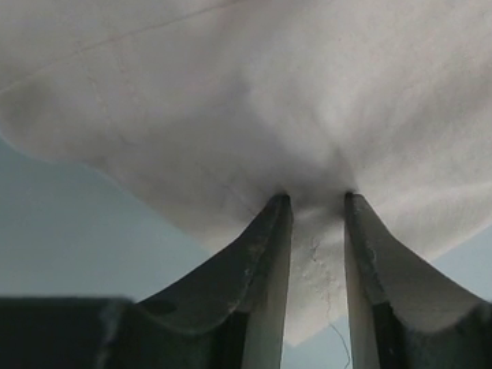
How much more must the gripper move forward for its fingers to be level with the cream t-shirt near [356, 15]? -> 1.6 centimeters
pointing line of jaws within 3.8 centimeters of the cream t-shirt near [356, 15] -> no
